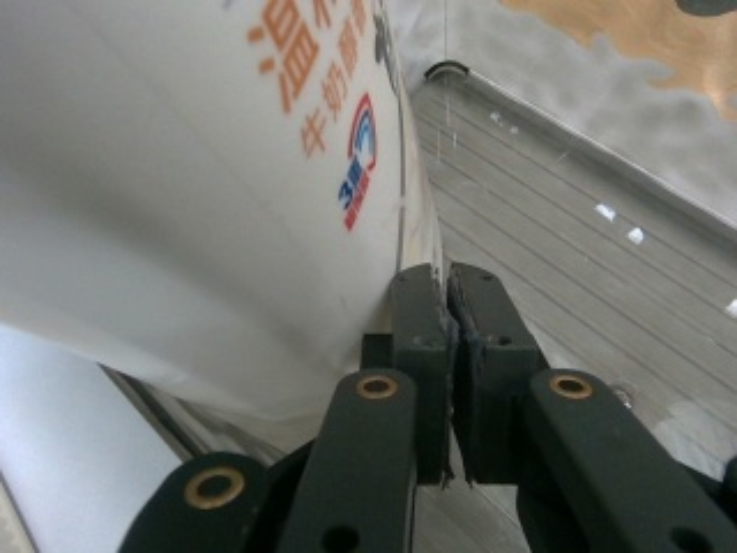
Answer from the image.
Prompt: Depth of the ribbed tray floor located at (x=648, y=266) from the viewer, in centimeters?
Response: Approximately 15.9cm.

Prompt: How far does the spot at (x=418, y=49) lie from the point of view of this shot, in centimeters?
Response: Approximately 20.2cm.

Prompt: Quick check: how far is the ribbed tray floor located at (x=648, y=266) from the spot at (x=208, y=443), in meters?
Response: Approximately 0.151m.

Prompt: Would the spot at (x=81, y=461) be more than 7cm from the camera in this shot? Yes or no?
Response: Yes.

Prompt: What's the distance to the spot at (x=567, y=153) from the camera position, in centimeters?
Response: Approximately 18.0cm.

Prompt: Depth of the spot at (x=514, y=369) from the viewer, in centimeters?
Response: Approximately 7.5cm.

